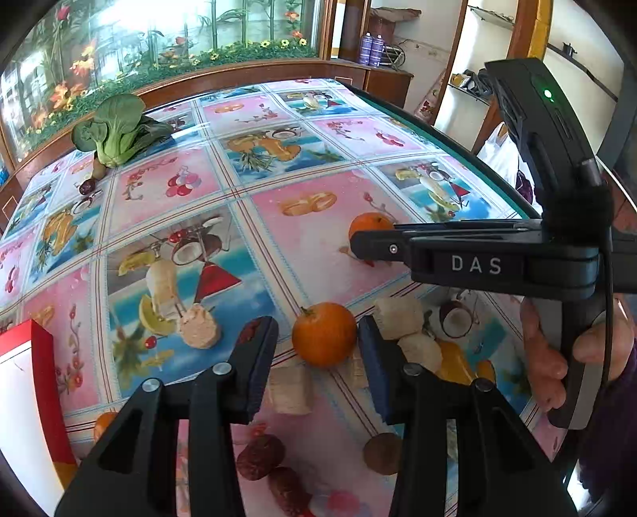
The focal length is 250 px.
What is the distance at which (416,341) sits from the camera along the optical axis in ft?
0.391

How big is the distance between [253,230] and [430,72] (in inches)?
61.35

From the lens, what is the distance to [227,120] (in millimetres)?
312

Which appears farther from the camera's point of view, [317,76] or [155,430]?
[317,76]

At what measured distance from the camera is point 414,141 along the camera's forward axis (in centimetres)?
32.0

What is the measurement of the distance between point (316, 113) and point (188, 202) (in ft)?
0.875

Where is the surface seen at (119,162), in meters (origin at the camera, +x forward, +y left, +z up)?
(0.228, 0.262, 0.133)

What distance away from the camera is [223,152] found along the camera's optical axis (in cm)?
24.9

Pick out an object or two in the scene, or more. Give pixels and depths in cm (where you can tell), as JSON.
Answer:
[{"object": "brown round fruit", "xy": [384, 453], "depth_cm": 8.4}, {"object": "red box", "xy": [24, 378]}]

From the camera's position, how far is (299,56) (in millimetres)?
931

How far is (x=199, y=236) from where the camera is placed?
6.83 inches

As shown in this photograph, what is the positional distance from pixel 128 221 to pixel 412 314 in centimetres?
24.3

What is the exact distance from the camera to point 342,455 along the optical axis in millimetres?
96

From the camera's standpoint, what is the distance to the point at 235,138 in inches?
10.75

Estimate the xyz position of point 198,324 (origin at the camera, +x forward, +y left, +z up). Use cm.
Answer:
(12.1, 6.4, -3.4)

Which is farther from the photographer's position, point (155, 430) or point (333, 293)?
point (333, 293)

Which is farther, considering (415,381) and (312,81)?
(312,81)

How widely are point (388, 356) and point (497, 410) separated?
4.5cm
